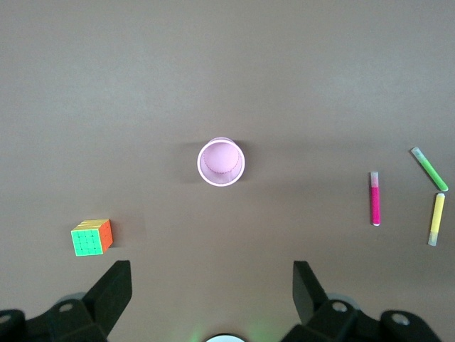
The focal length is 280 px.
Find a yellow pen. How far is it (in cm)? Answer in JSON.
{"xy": [439, 197], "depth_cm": 64.6}
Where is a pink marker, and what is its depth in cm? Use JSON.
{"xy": [375, 176], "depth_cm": 63.4}
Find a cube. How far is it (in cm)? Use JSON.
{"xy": [92, 236], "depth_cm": 59.3}
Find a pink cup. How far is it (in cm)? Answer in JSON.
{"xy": [220, 158], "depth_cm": 60.7}
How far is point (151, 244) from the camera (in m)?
0.657
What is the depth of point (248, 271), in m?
0.679
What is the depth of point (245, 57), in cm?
57.6
